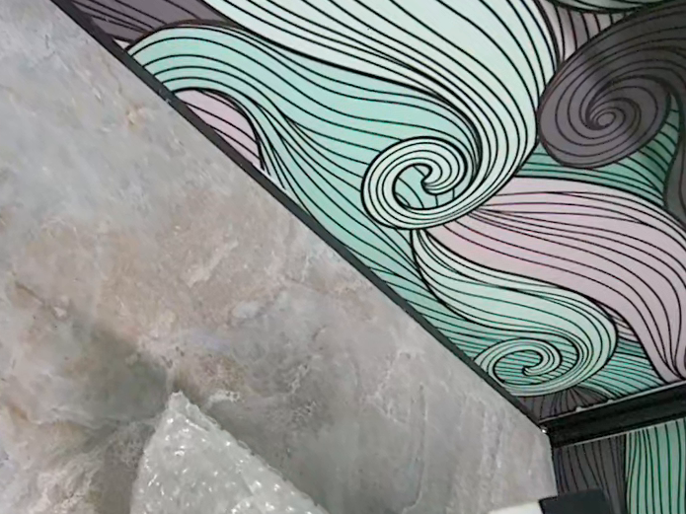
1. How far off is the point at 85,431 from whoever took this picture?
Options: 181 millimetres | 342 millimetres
342 millimetres
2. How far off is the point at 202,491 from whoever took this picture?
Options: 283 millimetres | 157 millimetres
283 millimetres
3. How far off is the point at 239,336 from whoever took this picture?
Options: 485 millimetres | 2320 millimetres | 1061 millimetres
485 millimetres
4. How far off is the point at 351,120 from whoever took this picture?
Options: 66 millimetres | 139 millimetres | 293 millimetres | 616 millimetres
616 millimetres
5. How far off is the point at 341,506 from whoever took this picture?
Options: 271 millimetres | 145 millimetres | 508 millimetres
508 millimetres
